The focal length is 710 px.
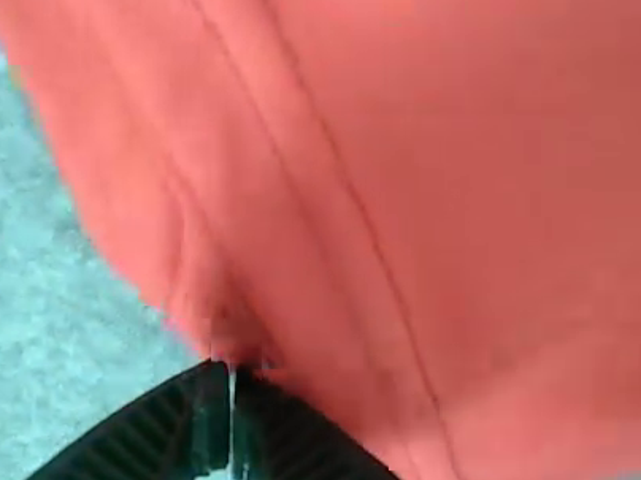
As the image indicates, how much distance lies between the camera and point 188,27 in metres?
0.106

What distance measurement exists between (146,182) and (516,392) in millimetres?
82

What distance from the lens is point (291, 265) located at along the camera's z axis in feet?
0.413

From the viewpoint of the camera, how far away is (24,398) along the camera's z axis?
160mm

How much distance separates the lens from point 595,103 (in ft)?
0.369

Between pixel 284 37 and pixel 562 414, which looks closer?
pixel 284 37

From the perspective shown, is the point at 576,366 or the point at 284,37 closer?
the point at 284,37

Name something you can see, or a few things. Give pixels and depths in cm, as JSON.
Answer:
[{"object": "red shirt", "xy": [468, 125], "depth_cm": 11.5}]

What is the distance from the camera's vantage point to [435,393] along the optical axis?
14.4 centimetres

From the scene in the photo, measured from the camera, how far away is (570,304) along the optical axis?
0.429 feet

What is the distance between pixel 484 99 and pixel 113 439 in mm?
76

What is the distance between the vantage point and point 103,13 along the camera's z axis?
0.344ft

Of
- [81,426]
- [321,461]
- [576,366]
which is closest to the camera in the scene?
[321,461]

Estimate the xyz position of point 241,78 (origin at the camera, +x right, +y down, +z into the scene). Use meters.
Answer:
(-0.012, -0.025, 0.111)

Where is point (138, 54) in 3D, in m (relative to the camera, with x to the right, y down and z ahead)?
(-0.028, -0.028, 0.109)

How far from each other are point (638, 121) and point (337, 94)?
46mm

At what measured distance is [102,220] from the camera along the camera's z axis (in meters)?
0.128
